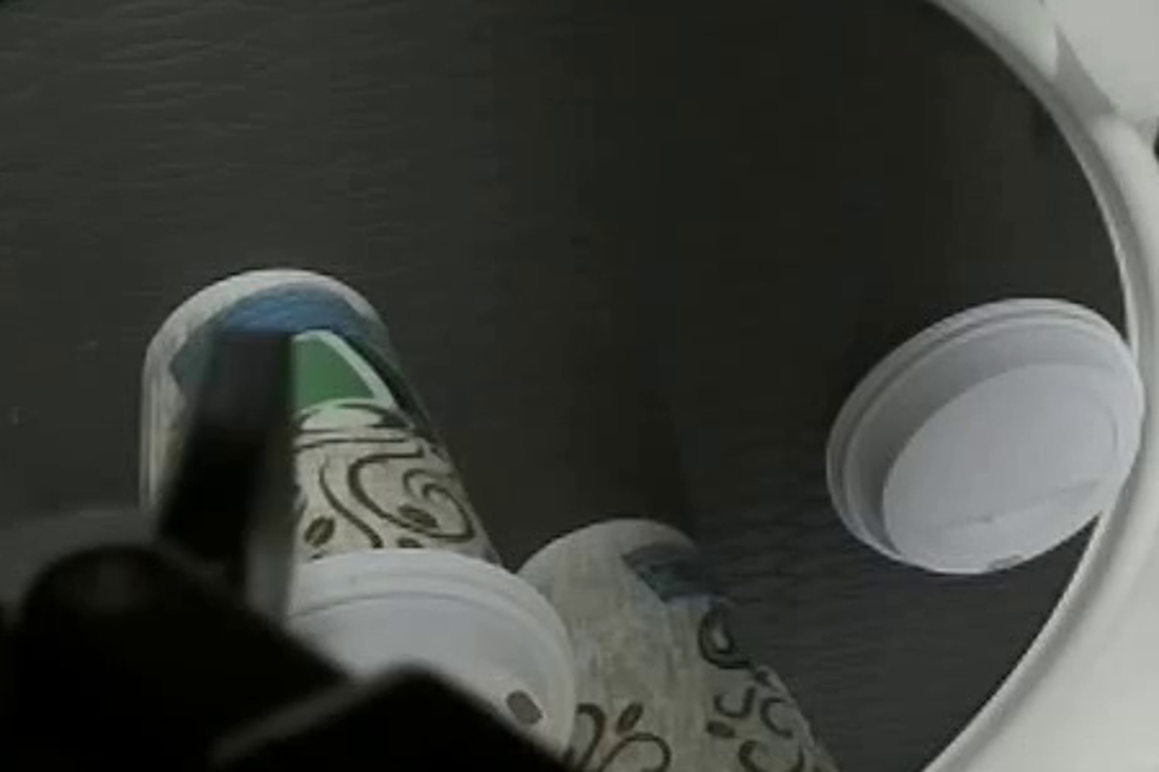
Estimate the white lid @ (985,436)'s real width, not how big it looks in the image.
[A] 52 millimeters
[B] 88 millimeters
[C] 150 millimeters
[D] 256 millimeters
[B] 88 millimeters
